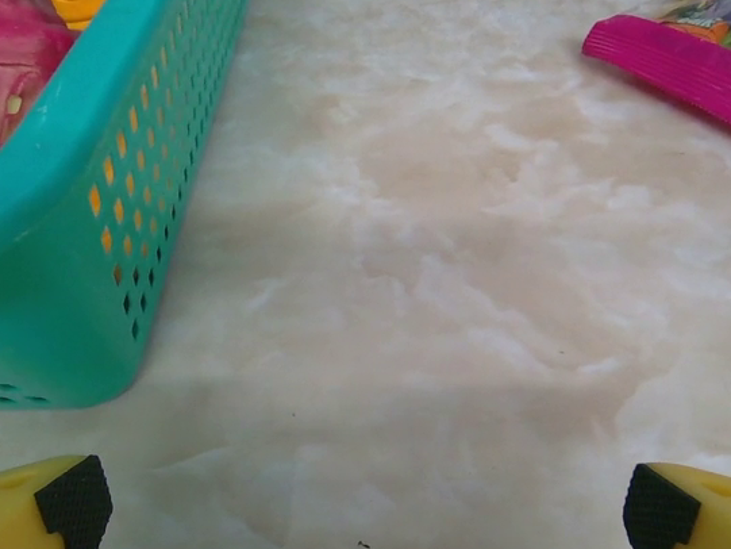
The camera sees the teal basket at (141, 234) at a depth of 16.6 cm.
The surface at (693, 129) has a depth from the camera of 24.7 cm.
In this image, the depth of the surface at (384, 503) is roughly 14.7 cm.
